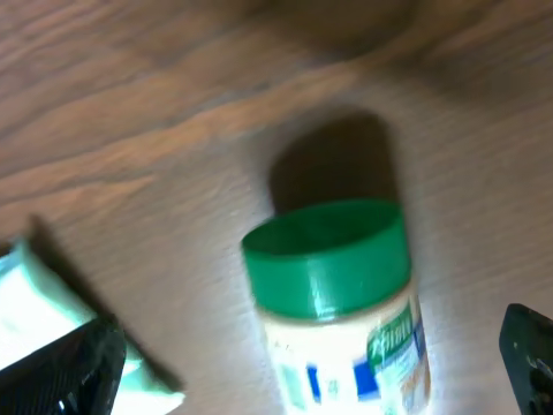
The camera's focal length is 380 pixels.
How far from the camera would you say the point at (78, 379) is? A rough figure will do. ~8 centimeters.
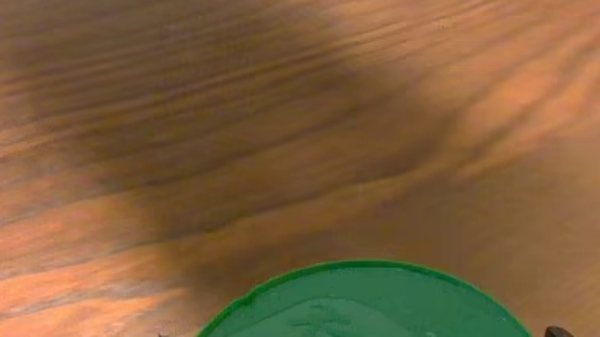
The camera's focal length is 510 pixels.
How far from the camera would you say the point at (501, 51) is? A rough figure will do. ~29 centimeters.
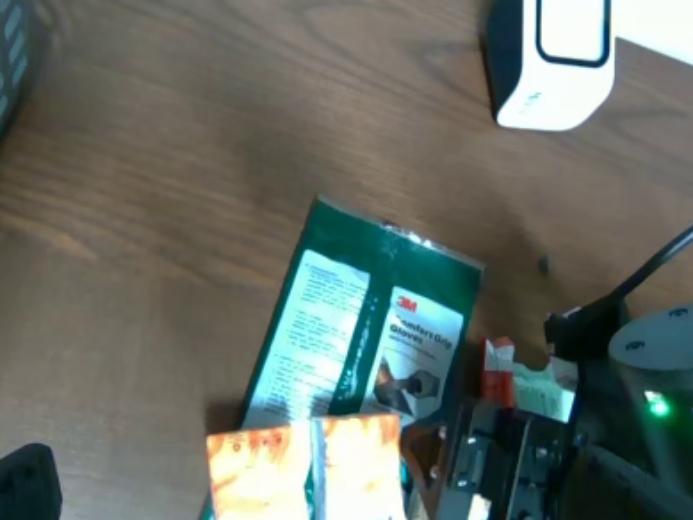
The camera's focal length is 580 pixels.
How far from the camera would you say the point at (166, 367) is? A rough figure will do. ~37 centimeters.
